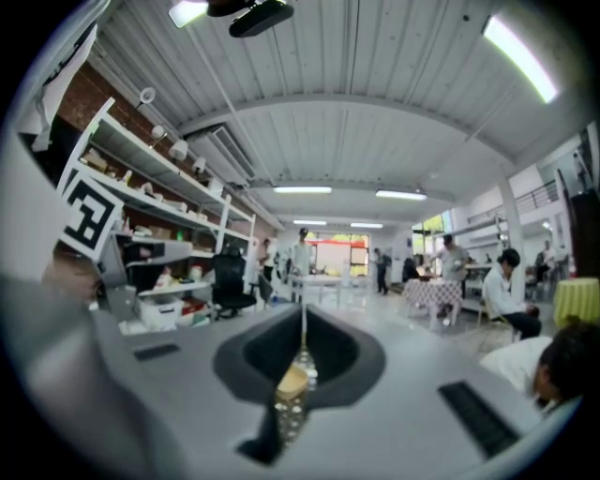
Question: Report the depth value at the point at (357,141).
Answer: 1879 millimeters or so.

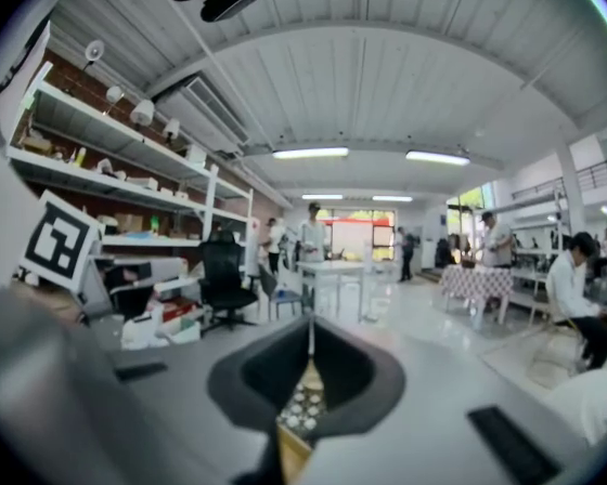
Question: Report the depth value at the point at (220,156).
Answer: 2513 millimeters or so.

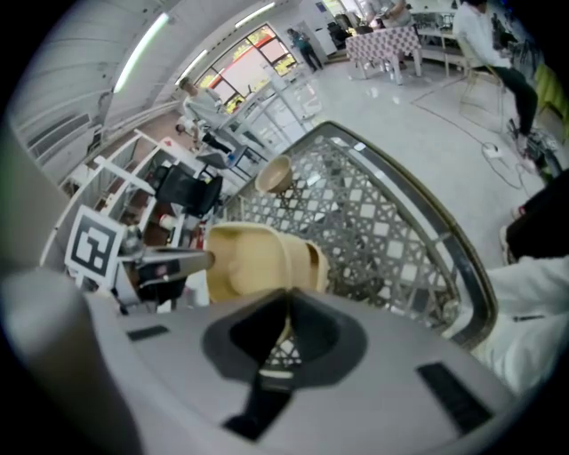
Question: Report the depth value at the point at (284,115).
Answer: 2207 millimeters or so.

